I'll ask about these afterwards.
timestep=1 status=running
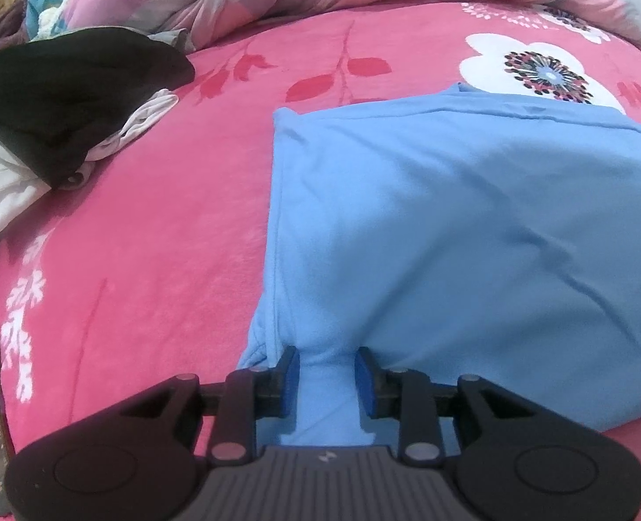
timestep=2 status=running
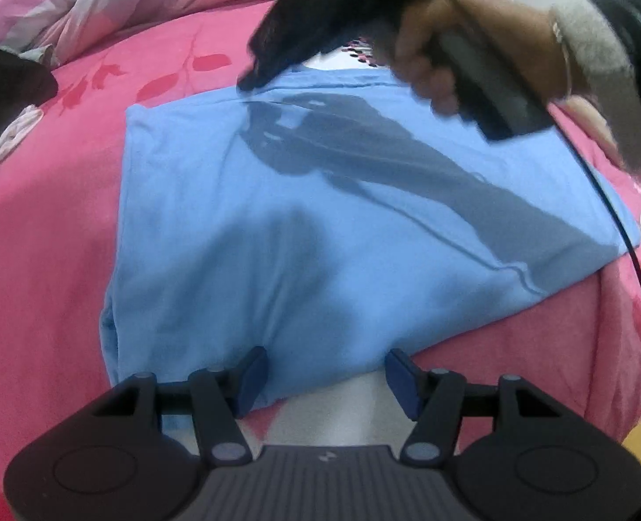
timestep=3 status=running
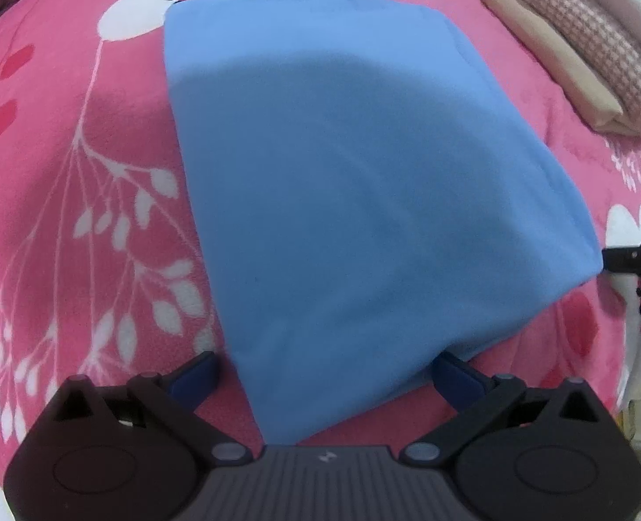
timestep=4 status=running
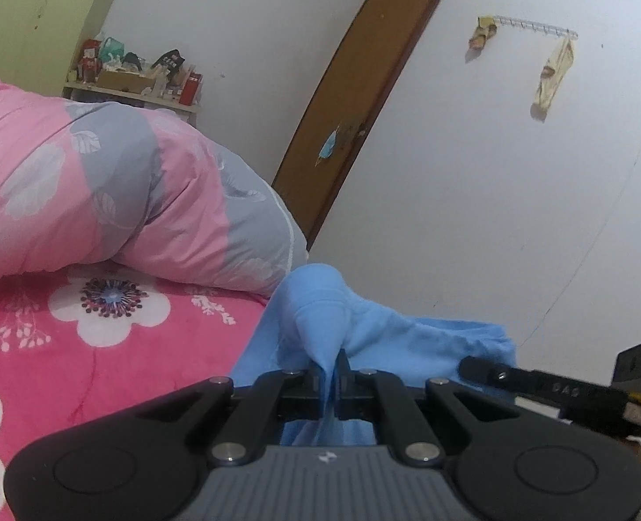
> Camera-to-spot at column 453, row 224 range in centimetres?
110.9 cm
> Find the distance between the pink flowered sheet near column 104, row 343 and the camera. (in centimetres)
42.7 cm
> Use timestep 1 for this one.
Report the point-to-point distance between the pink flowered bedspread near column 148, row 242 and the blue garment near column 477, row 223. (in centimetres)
23.0 cm
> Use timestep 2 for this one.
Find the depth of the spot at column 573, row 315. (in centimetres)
19.4 cm
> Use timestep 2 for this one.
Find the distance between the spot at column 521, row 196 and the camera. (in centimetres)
24.8 cm
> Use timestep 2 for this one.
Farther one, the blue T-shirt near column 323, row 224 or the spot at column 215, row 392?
the blue T-shirt near column 323, row 224
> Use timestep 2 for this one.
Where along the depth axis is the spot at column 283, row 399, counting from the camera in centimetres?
15.1 cm
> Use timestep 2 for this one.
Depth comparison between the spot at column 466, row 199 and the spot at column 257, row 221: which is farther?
the spot at column 466, row 199
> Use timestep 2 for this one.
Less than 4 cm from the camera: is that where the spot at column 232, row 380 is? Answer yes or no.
no
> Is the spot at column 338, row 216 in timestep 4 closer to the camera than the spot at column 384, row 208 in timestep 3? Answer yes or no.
no
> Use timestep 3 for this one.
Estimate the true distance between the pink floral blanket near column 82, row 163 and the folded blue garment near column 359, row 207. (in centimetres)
16.6 cm
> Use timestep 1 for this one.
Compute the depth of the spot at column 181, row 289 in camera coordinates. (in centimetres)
19.6 cm
